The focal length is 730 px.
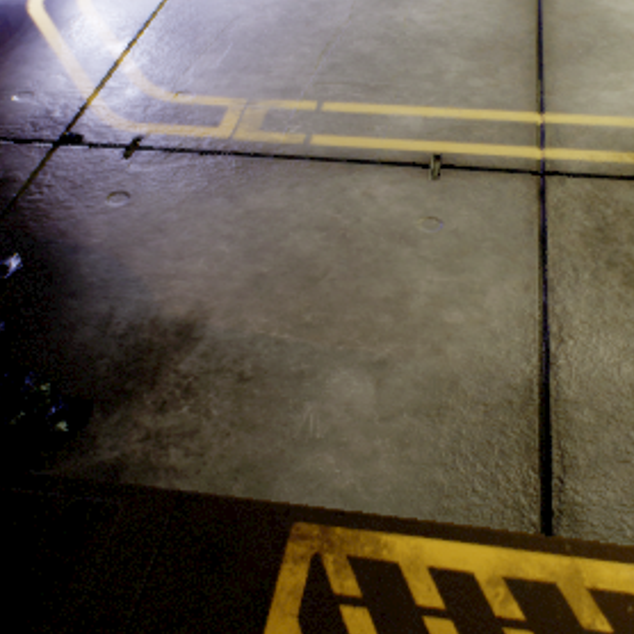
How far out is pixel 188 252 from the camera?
6.47 feet

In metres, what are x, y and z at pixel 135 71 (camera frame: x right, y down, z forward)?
(-0.64, -0.88, 2.57)

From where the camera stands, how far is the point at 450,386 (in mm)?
1623

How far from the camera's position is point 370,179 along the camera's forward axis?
2079mm

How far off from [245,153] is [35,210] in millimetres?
614

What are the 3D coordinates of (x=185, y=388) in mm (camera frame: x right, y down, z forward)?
(-286, 148, 1703)

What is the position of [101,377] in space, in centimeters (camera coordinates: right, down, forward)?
(-48, 12, 175)

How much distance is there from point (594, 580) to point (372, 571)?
39cm

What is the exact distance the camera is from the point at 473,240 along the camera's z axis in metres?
1.88

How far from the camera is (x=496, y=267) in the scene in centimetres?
182

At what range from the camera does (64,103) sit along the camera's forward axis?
2479 millimetres

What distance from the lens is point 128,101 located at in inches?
96.5

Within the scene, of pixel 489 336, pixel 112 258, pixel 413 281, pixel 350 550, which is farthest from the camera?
pixel 112 258

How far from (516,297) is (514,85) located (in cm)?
92

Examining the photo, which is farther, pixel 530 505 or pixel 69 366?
pixel 69 366

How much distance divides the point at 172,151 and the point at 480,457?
1.35 m

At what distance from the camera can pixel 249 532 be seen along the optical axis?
1.45m

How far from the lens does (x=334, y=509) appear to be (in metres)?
1.47

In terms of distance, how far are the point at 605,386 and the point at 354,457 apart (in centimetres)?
56

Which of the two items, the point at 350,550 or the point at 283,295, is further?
the point at 283,295

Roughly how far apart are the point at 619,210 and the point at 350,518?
1.10m

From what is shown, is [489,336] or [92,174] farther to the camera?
[92,174]

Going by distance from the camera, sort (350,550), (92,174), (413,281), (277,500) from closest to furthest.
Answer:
(350,550) < (277,500) < (413,281) < (92,174)
